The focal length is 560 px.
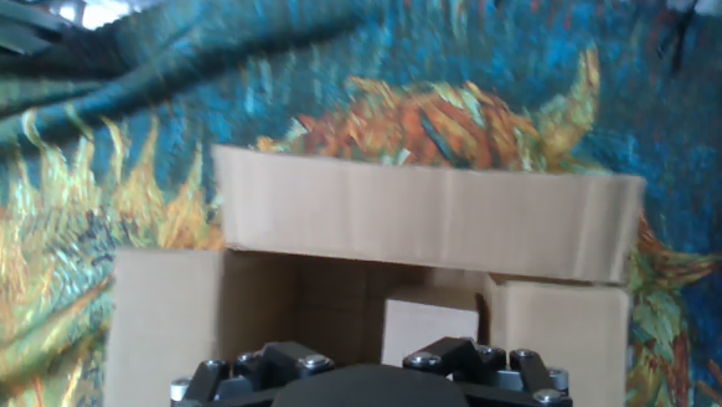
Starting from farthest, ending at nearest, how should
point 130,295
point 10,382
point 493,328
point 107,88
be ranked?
1. point 10,382
2. point 107,88
3. point 493,328
4. point 130,295

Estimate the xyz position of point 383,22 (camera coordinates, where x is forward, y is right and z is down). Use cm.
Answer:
(41.4, 1.7, -13.4)

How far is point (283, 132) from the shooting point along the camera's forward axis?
0.436 m

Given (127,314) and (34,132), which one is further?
(34,132)

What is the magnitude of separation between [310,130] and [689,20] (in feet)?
0.920

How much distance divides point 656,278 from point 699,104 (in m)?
0.125

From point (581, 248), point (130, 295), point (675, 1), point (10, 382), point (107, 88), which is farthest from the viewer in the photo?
point (10, 382)

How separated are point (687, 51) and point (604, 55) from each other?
0.181 ft

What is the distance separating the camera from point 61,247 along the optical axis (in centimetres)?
47.3

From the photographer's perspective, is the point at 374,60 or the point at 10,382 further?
the point at 10,382

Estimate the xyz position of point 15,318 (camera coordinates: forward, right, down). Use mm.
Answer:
(483, -289, 96)

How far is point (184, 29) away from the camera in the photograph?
0.422m

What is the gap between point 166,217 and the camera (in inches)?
17.89

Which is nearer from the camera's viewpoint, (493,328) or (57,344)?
(493,328)

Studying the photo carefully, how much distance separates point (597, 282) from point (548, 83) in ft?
0.590

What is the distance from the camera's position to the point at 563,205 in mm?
254

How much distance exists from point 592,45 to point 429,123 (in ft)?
0.417

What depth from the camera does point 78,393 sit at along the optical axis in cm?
47.6

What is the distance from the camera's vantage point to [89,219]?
467 mm

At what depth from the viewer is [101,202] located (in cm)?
46.5

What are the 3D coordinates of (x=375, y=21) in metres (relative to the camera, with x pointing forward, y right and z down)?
(0.413, 0.011, -0.135)

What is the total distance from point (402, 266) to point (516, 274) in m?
0.142

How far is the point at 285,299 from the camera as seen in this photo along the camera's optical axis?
41.2 cm
